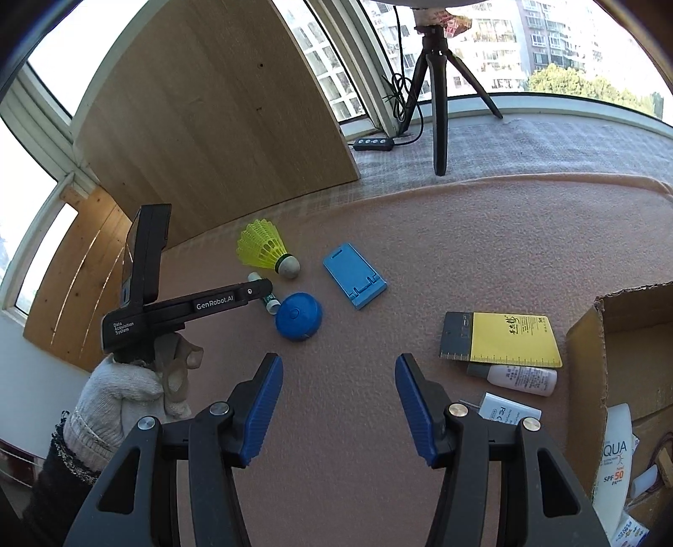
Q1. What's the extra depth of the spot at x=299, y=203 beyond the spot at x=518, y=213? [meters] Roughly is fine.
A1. 0.16 metres

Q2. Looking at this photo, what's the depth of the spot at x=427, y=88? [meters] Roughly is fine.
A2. 0.33 metres

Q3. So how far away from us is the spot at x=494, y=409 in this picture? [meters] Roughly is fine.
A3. 0.14 metres

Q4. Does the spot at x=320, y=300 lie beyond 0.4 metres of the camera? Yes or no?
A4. no

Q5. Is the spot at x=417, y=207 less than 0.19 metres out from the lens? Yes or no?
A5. no

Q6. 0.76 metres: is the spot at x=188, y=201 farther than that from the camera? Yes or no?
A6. no

